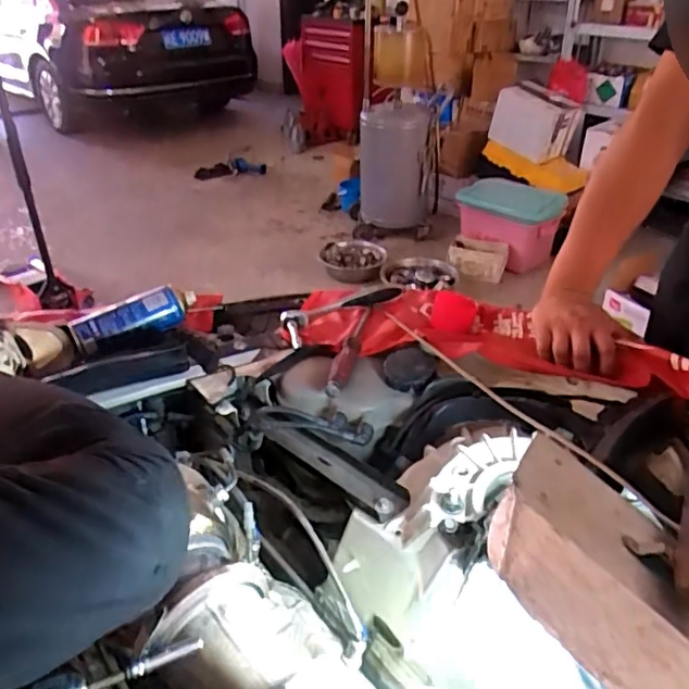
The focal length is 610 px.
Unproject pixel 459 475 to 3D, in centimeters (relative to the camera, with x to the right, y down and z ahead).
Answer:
(11.4, 12.9, 61.9)

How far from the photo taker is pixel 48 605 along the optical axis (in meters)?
0.388

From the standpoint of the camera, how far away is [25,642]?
14.87 inches

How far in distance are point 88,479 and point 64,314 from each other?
0.590 m

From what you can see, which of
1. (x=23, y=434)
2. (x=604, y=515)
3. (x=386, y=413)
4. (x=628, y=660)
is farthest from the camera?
(x=386, y=413)

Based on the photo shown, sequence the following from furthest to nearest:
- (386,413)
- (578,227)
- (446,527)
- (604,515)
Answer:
(578,227), (386,413), (446,527), (604,515)

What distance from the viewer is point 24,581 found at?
0.385 m

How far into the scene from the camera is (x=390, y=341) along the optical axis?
90.2cm

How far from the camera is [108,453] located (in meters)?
0.474

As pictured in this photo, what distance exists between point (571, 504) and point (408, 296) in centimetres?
66.0

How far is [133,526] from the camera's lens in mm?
428

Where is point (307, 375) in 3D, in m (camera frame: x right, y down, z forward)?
(-0.053, 0.043, 0.866)

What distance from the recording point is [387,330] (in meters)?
0.936

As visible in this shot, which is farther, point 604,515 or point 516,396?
point 516,396

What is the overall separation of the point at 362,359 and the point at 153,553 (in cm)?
48.2

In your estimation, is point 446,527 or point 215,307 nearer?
point 446,527

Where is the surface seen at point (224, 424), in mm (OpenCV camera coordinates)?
(-163, 108, 838)

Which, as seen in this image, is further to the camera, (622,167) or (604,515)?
(622,167)

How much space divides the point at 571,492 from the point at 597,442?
0.189 metres

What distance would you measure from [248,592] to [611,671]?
291 millimetres

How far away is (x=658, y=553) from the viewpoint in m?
0.413

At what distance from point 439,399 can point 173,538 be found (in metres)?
0.407

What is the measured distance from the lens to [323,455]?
77.1cm
